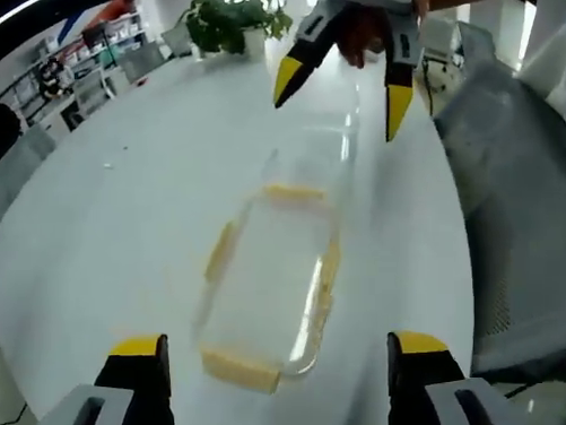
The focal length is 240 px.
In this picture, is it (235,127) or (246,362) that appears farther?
(235,127)

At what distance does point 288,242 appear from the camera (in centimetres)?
23.5

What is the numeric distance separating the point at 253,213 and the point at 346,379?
0.19 meters

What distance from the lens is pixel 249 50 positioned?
66.3cm

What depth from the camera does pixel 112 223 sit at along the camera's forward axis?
278 mm

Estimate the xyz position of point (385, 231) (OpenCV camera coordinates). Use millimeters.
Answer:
(107, 18, 233)

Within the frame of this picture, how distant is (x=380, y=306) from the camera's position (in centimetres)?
18.4

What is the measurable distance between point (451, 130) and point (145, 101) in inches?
31.56

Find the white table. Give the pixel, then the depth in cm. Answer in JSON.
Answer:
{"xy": [127, 213], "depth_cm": 28.7}

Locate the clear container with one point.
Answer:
(271, 280)

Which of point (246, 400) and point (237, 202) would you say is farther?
point (237, 202)

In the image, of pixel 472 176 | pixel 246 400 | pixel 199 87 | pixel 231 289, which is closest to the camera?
pixel 246 400

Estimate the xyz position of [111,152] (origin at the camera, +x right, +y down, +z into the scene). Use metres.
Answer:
(-0.377, -0.139, 0.419)

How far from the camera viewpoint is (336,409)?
0.438 feet

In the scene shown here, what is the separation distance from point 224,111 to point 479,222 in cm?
47.2

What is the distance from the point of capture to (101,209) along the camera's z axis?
0.986ft

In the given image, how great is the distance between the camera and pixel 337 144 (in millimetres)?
333

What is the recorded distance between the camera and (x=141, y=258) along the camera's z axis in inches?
9.34

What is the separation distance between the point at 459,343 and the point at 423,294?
63mm
